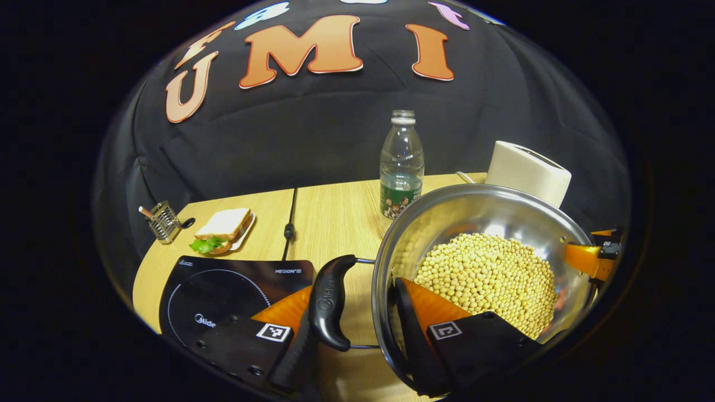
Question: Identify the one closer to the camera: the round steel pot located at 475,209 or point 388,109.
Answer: the round steel pot located at 475,209

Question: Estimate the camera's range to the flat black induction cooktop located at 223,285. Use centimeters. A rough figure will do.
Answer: 16cm

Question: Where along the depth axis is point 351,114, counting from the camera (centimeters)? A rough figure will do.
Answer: 47cm

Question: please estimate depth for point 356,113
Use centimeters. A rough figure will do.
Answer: 47cm

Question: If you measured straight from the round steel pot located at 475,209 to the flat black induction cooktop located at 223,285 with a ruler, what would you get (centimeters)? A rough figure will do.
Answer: 34cm

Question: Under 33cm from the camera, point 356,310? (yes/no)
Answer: yes

